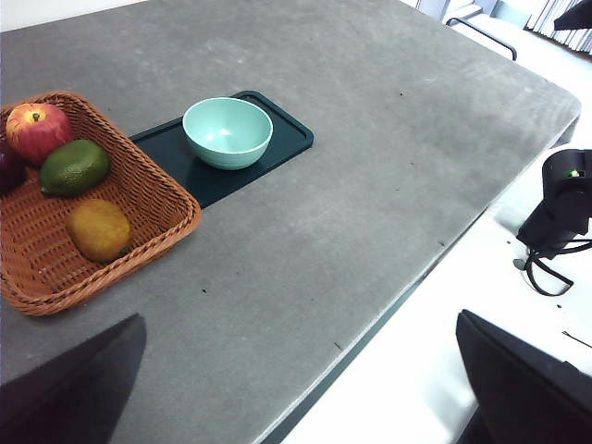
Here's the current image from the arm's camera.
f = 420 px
Prompt: To get my fingers lined up with the orange-brown fruit near (x=100, y=230), which way and how far do I move sideways?
Response: 0.207 meters left

Prompt: depth from camera for the orange-brown fruit near (x=100, y=230)
Response: 0.430 meters

Prompt: The brown wicker basket near (x=154, y=205) is on the left or the right of the end effector?
Response: Left

